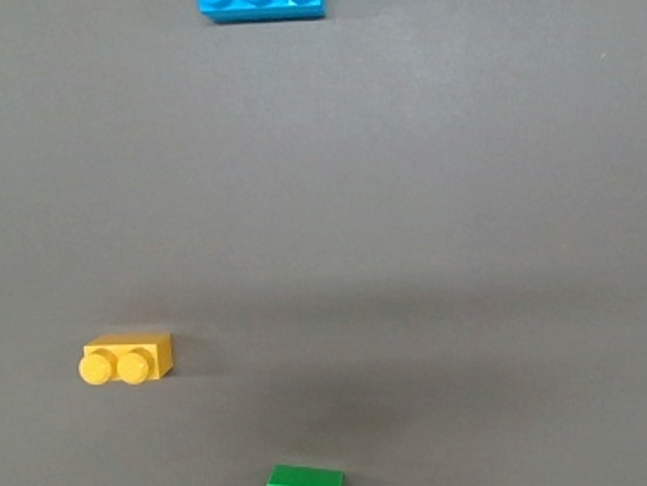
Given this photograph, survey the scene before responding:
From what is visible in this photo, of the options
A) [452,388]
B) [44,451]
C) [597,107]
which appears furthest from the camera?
[44,451]

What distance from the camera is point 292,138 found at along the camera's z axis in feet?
1.864

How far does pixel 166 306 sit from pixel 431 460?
26.9 centimetres

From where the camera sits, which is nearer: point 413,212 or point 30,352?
point 413,212

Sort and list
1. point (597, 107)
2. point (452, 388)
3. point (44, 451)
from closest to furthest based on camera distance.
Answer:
point (597, 107)
point (452, 388)
point (44, 451)

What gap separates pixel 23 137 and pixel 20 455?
0.946 feet

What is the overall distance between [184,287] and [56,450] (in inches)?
7.73

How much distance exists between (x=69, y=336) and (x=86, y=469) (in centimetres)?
12.5

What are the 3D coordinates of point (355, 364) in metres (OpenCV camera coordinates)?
(0.029, 0.106, 0.589)

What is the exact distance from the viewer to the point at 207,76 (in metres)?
0.567

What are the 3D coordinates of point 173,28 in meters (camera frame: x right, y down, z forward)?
(-0.122, -0.176, 0.564)

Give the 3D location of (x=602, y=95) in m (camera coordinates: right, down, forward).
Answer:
(0.227, -0.120, 0.541)

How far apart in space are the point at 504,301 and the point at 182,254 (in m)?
0.278

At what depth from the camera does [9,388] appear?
0.620 meters

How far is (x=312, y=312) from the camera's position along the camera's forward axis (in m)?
0.586

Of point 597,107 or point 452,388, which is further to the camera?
point 452,388

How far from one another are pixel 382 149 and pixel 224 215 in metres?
0.144

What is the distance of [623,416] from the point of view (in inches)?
22.60

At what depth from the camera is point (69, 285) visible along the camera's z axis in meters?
0.602

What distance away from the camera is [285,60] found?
1.838 ft

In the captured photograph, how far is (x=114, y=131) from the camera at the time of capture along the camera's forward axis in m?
0.580

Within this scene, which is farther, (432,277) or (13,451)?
(13,451)

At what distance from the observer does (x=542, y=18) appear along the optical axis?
537 millimetres
